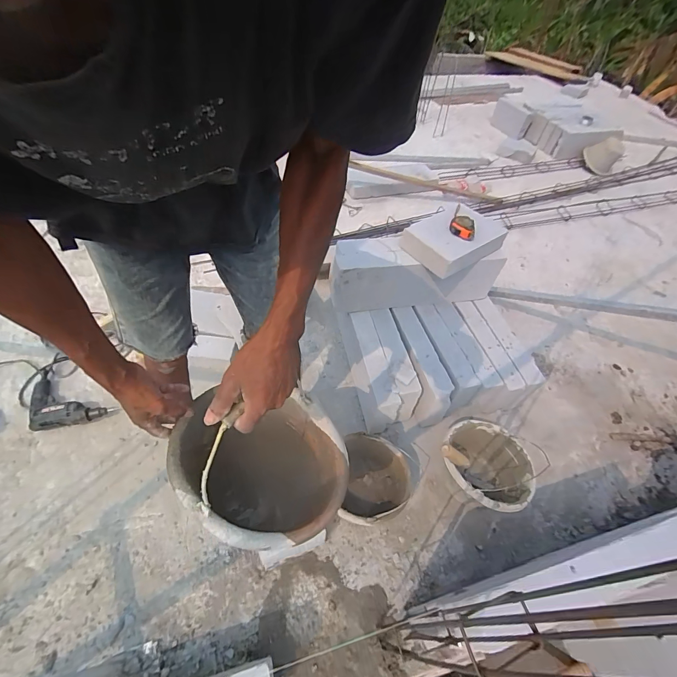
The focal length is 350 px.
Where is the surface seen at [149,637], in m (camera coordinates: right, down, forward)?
(-0.456, 0.724, 0.849)

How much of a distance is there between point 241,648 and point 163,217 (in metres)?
0.99

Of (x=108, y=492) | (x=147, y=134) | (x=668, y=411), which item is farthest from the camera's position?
(x=668, y=411)

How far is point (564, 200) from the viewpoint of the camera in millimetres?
2391

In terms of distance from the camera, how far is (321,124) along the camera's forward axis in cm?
29.1

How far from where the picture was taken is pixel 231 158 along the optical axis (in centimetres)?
31.2

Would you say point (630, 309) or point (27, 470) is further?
point (630, 309)

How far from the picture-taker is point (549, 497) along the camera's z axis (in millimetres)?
1192

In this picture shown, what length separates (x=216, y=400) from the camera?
0.42 metres

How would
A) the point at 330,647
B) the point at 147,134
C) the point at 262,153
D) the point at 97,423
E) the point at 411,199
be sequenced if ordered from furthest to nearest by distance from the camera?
1. the point at 411,199
2. the point at 97,423
3. the point at 330,647
4. the point at 262,153
5. the point at 147,134

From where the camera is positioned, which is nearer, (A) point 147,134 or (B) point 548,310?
(A) point 147,134

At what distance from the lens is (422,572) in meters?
0.99

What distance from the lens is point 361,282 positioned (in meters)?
1.22

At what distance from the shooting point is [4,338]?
1.38m

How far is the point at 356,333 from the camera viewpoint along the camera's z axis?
1222 millimetres

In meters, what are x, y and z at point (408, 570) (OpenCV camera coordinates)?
(0.198, 0.654, 0.990)

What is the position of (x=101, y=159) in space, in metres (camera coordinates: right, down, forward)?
(-0.167, -0.126, 0.247)

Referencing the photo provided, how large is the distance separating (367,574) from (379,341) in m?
0.69

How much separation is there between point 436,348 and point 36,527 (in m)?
1.31

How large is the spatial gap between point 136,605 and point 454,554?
859 mm

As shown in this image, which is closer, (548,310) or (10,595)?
(10,595)

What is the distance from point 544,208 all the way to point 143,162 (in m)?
2.67

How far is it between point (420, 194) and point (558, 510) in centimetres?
184.8
